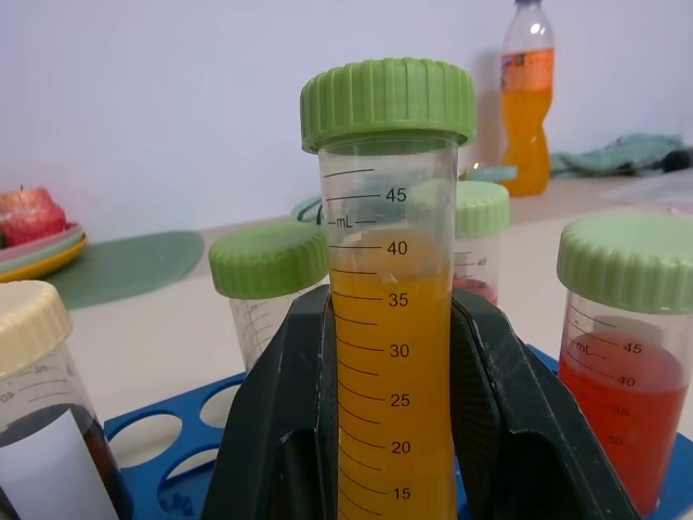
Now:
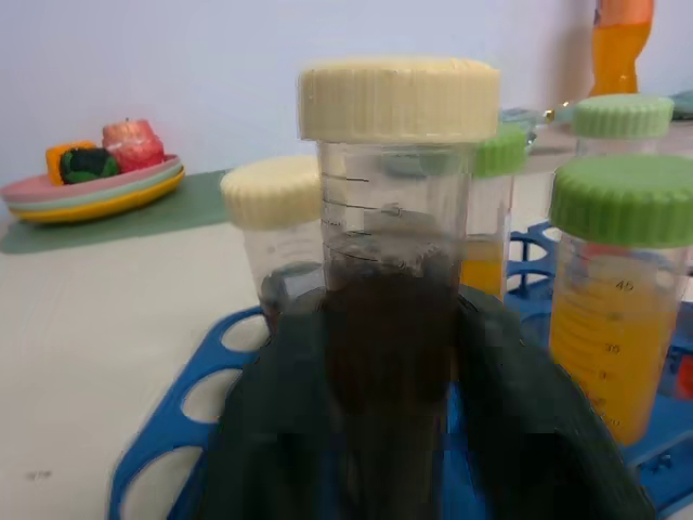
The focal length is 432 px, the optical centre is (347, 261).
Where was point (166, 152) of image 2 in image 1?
[68, 220]
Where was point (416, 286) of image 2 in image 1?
moved
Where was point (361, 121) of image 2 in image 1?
moved
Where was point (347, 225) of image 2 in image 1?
moved
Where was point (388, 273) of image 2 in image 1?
moved
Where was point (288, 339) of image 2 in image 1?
on the gripper
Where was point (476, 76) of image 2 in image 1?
moved
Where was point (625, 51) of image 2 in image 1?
[531, 114]
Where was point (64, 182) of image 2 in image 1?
out of view
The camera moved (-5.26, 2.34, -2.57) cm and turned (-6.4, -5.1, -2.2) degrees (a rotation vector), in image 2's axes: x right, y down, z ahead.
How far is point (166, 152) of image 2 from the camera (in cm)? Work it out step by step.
Same point in image 1: (68, 220)
Lens distortion: small
Without the rotation = (68, 220) rotated by (6.4, 5.1, 2.2) degrees = (118, 164)
Disparity in x = 118 − 166 = -48 px
Pixels from centre = 118 − 347 = -229 px
Depth = (focal length × move right − pixels from centre × move ahead) / disparity = (432 × (-5.26) − (-229) × (-2.57)) / (-48) = (-2272.32 − 588.53) / (-48) = -2860.85 / (-48) = 59.6 cm
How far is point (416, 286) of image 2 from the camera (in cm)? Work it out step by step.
Same point in image 1: it moved, so can't triangulate
Depth by eye ≈ 7.8 cm
